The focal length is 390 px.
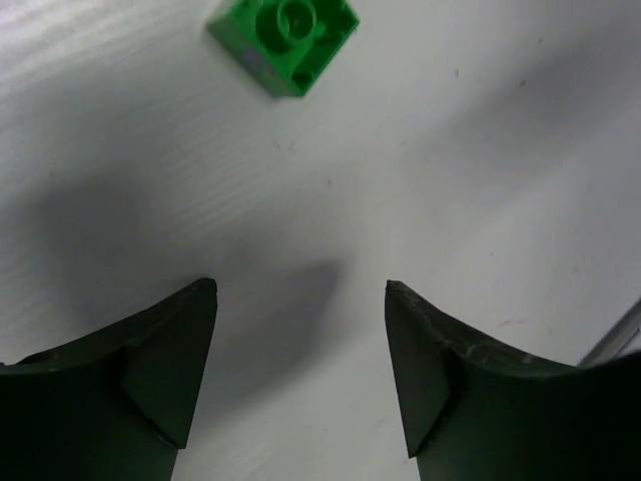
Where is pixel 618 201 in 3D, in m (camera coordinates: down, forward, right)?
(-0.034, 0.310, 0.244)

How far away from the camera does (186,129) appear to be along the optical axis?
5.09 inches

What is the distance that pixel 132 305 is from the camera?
0.457 ft

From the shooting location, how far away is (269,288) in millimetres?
167

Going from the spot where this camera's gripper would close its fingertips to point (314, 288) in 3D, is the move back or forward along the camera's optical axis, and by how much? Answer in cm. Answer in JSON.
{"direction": "forward", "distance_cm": 3.0}

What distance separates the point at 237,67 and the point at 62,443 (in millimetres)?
115

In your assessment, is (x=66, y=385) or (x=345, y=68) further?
(x=345, y=68)

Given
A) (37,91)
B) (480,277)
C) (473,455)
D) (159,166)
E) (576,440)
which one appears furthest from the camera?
(480,277)

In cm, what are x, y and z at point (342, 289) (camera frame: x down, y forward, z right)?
(2.1, 18.8, 1.4)

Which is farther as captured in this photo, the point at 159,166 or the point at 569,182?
the point at 569,182

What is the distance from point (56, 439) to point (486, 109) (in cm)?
21.3

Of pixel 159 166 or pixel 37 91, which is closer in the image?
pixel 37 91

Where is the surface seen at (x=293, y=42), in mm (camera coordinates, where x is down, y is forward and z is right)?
(-60, 116, -6)

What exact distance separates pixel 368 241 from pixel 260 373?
7.9 cm

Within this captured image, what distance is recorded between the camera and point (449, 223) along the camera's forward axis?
0.212m

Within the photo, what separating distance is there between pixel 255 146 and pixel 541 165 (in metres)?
0.188

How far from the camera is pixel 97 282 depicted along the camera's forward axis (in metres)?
0.131

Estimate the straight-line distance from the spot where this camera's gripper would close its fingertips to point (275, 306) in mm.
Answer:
27

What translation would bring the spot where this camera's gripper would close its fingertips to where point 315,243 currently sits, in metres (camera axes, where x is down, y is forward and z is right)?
(-0.017, 0.022, 0.007)

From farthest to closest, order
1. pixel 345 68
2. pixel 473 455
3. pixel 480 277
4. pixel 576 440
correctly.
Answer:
pixel 480 277 → pixel 345 68 → pixel 473 455 → pixel 576 440

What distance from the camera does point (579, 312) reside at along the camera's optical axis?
13.43 inches

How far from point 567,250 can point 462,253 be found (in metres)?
0.123

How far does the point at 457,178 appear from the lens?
0.670 feet

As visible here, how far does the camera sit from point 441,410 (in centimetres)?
8.2

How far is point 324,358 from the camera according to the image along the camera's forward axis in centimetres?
19.7

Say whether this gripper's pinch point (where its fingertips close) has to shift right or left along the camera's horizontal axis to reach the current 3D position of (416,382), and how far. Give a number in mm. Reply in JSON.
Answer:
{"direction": "right", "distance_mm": 32}

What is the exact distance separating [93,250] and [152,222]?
20 millimetres
